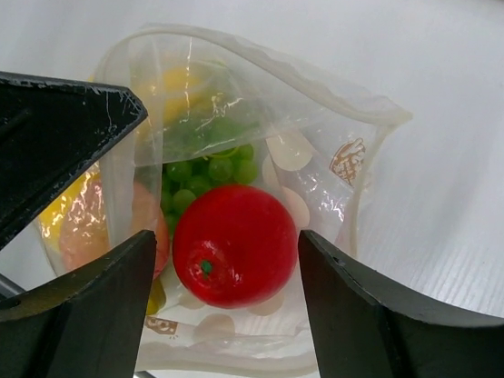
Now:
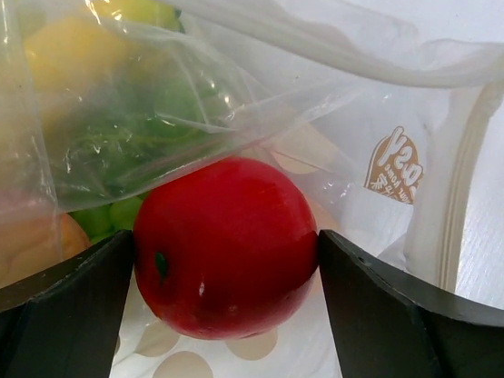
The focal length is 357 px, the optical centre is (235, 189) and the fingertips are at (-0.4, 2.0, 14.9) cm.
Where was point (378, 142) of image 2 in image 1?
[343, 143]
